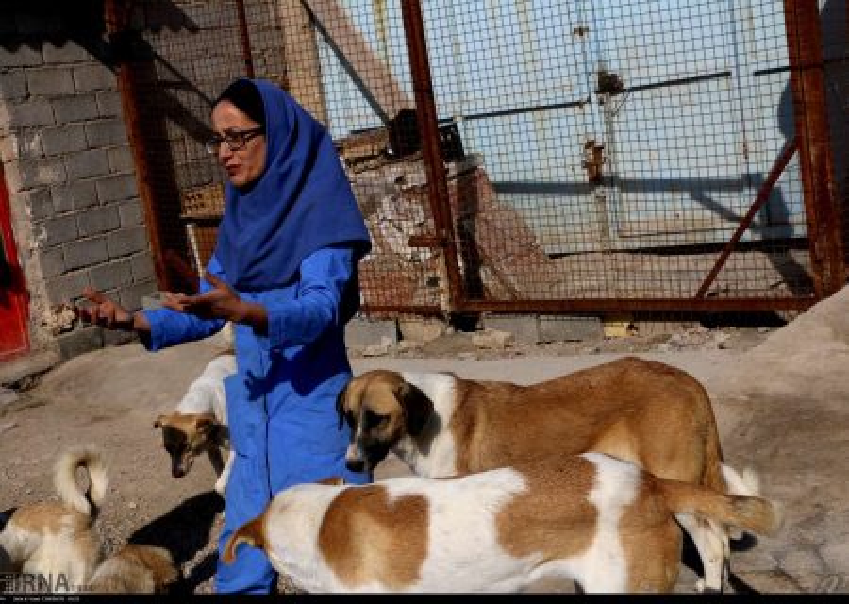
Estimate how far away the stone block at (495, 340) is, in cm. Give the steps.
Endpoints: (471, 339), (513, 339)
Real size ≈ 29.8 cm
Apparent size = 513 - 471 = 42 px
Focal length ≈ 1000 px
Distance from the camera = focal length * real size / apparent size = 1000 * 29.8 / 42 = 709.5 cm
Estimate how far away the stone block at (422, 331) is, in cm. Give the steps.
Endpoints: (398, 331), (447, 330)
Real size ≈ 37.2 cm
Apparent size = sqrt((447 - 398)^2 + (331 - 330)^2) = 49 px
Distance from the camera = focal length * real size / apparent size = 1000 * 37.2 / 49 = 759.2 cm
